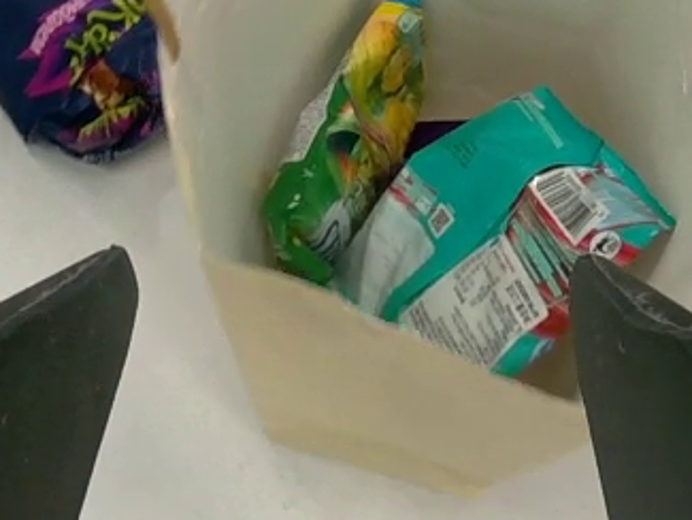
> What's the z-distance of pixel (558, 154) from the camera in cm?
approximately 34.4 centimetres
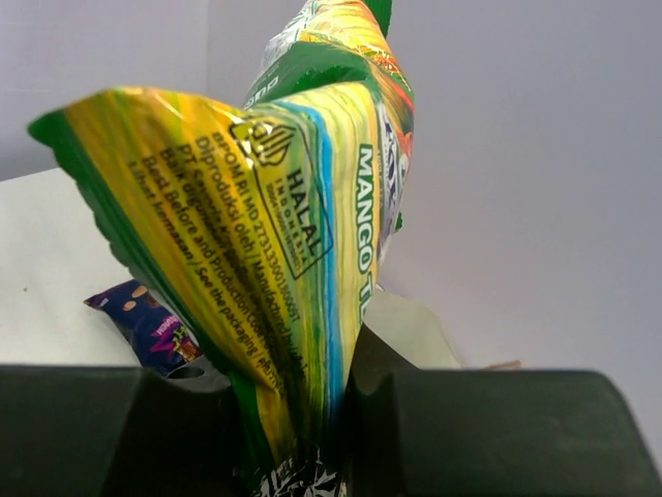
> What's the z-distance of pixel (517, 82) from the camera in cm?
approximately 46.0 centimetres
